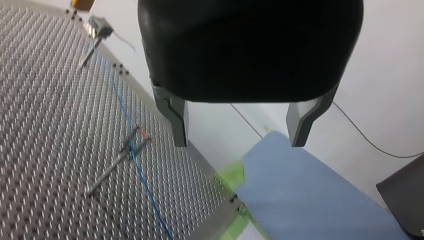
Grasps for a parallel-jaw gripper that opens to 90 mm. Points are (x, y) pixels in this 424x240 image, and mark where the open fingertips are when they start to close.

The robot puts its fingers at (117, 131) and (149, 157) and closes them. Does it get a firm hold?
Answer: Yes

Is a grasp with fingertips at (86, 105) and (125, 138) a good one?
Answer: No

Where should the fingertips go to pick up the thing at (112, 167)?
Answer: [[117, 134], [149, 153]]

